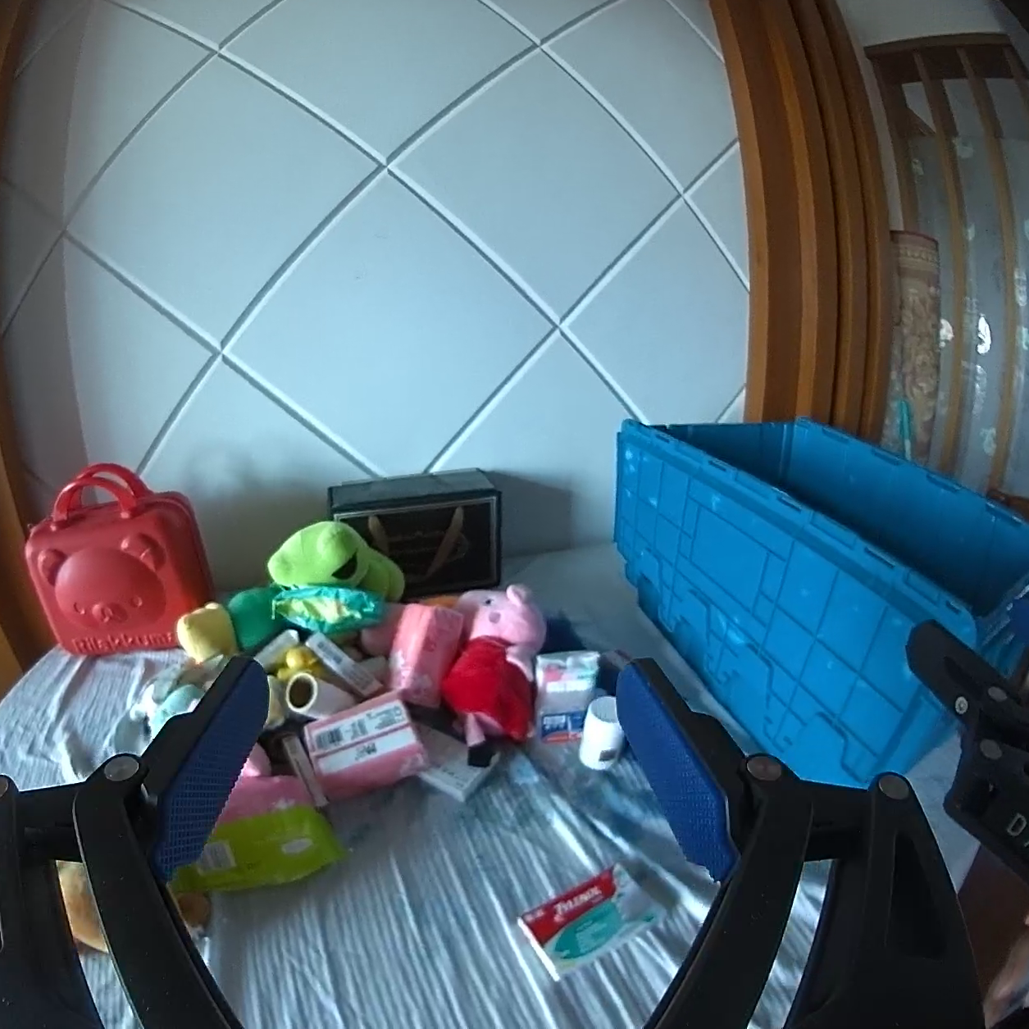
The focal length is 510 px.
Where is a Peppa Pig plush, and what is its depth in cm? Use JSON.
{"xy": [487, 686], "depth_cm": 53.3}
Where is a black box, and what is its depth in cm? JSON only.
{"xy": [437, 523], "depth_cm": 81.2}
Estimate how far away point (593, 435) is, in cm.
95.8
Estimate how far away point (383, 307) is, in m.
0.795
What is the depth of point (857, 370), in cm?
85.4
